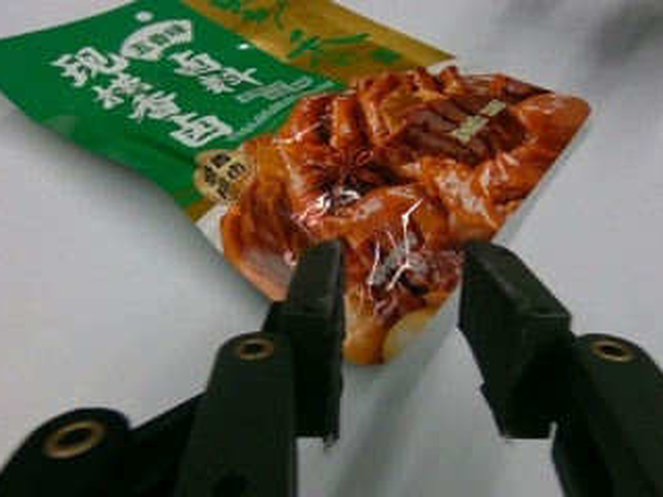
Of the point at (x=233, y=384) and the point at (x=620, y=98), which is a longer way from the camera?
the point at (x=620, y=98)
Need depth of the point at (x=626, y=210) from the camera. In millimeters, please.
around 171 mm
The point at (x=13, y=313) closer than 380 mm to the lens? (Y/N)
Y
